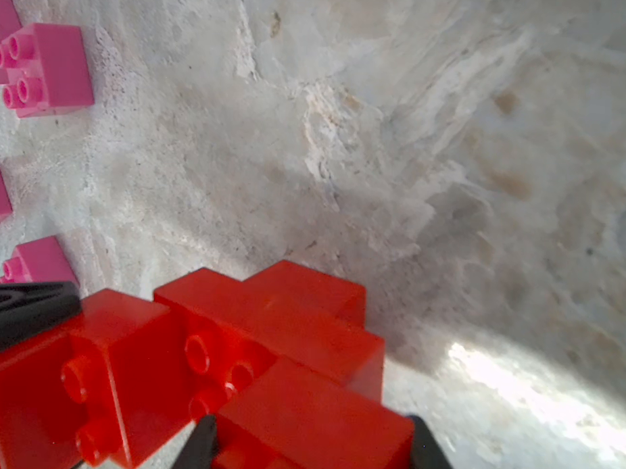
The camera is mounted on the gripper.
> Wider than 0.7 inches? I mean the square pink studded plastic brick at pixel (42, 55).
Yes.
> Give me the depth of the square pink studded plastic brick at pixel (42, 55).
7 inches.
